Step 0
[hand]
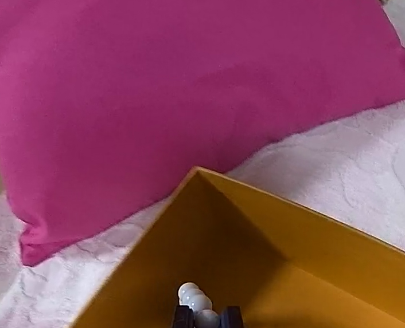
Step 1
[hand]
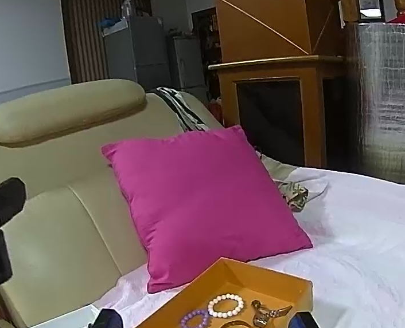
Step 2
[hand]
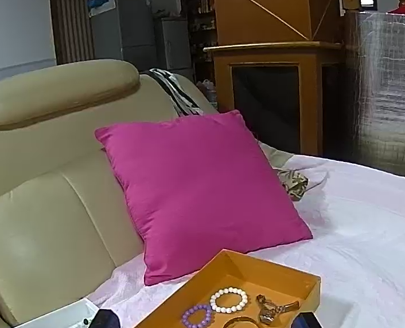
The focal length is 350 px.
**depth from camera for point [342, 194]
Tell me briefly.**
The scene depth at point [342, 194] is 0.864 m.

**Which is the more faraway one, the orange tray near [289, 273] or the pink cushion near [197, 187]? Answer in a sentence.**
Between the orange tray near [289, 273] and the pink cushion near [197, 187], the object deeper in the scene is the pink cushion.

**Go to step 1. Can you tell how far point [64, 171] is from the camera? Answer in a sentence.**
From where the picture was taken, point [64, 171] is about 0.834 m away.

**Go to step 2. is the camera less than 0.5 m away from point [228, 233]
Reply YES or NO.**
NO

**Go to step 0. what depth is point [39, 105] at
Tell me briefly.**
The depth of point [39, 105] is 0.192 m.

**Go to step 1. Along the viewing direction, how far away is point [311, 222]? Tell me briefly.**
The z-distance from the camera to point [311, 222] is 0.892 m.

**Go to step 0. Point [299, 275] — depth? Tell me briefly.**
The distance between the lens and point [299, 275] is 0.177 m.

